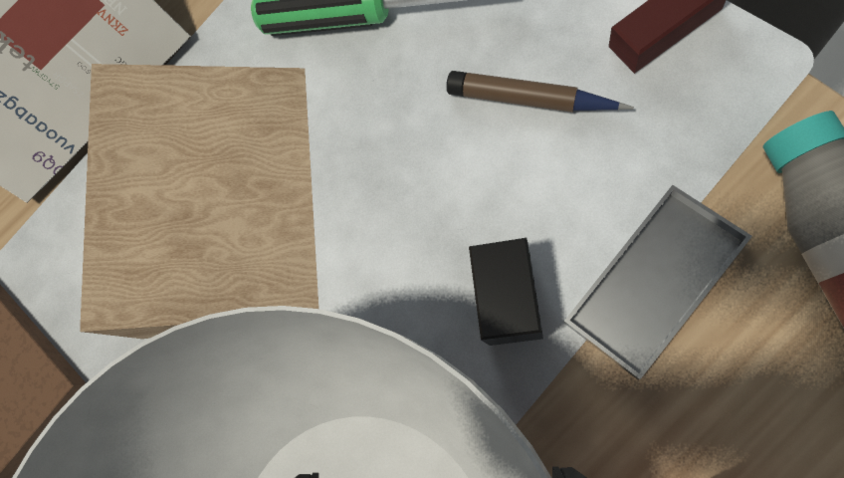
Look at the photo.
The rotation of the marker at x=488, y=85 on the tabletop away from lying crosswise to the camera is 15 deg.
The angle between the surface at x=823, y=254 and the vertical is 22 deg.
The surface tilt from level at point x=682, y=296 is 0 deg.
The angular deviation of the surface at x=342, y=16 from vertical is 38 deg.
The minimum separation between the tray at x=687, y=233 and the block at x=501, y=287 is 0.4 inches.
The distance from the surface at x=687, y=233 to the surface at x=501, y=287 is 3.9 inches.
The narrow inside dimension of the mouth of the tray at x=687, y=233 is 1.5 inches.
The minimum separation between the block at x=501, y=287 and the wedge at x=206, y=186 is 3.4 inches.
